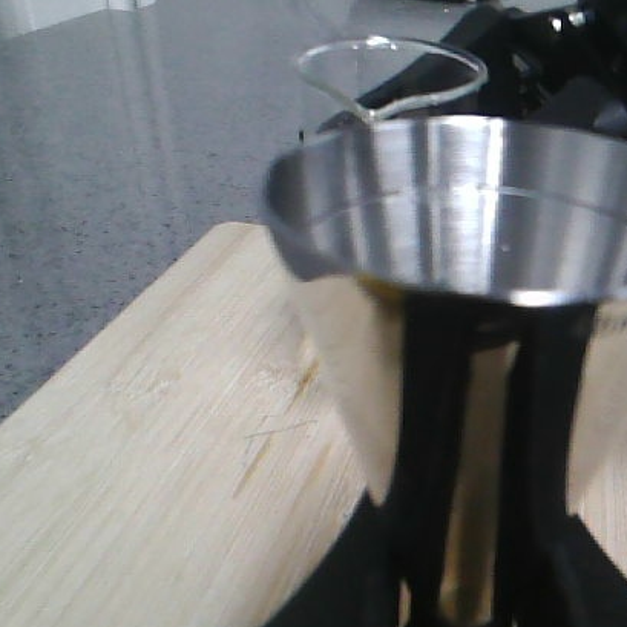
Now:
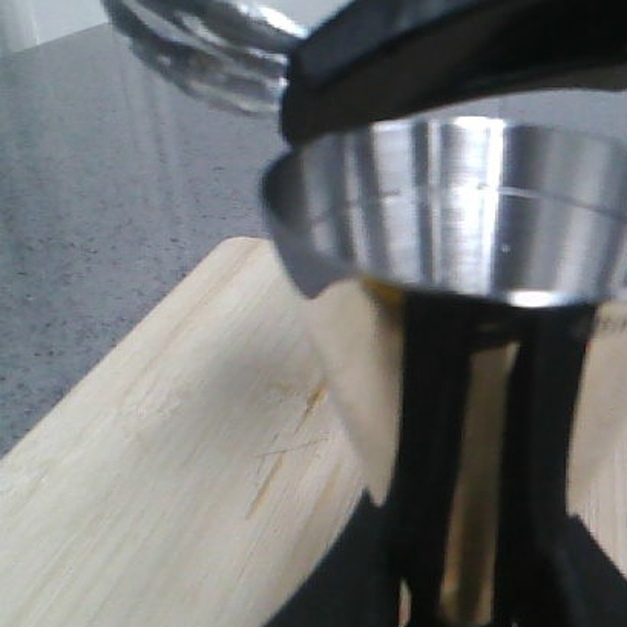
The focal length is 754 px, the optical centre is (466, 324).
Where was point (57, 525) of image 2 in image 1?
[42, 501]
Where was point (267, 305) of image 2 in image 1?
[259, 289]
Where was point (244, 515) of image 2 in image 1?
[231, 494]
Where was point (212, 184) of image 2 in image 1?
[206, 171]
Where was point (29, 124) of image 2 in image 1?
[23, 109]
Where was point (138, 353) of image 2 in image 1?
[128, 334]
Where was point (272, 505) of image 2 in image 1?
[259, 484]
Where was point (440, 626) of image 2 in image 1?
on the gripper
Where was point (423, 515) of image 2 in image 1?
on the gripper
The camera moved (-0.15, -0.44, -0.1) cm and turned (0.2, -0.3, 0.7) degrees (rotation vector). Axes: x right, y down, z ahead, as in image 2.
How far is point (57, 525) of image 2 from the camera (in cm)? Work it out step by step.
Same point in image 1: (42, 501)
Lens distortion: small
With the camera's turn undone = (42, 501) rotated by (-0.2, 0.3, -0.7) degrees = (49, 508)
Parallax in y = 508 - 525 = -17 px
Pixels from centre = 508 - 324 = 184 px
Depth = (focal length * move down - pixels from centre * move ahead) / parallax = (754 * (-0.44) - 184 * (-0.1)) / (-17) = (-331.76 - (-18.4)) / (-17) = -313.36 / (-17) = 18.4 cm
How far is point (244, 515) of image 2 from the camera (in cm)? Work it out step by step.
Same point in image 1: (231, 494)
Lens distortion: small
With the camera's turn undone = (231, 494) rotated by (-0.2, 0.3, -0.7) degrees = (237, 499)
Parallax in y = 499 - 515 = -16 px
Pixels from centre = 499 - 324 = 175 px
Depth = (focal length * move down - pixels from centre * move ahead) / parallax = (754 * (-0.44) - 175 * (-0.1)) / (-16) = (-331.76 - (-17.5)) / (-16) = -314.26 / (-16) = 19.6 cm
